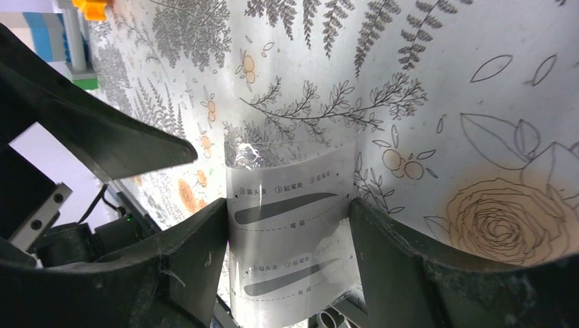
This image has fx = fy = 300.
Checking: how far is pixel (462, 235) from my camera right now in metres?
0.117 metres
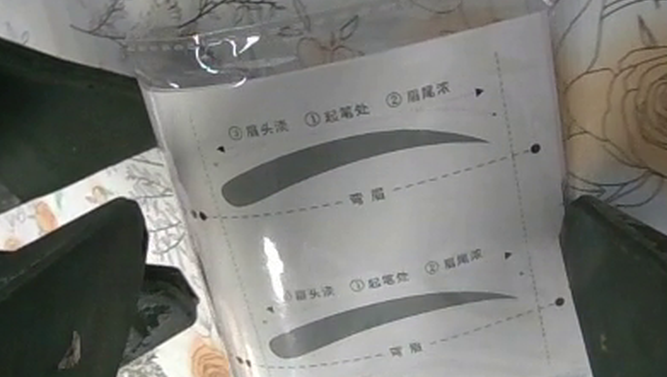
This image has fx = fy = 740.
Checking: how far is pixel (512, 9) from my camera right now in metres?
0.139 metres
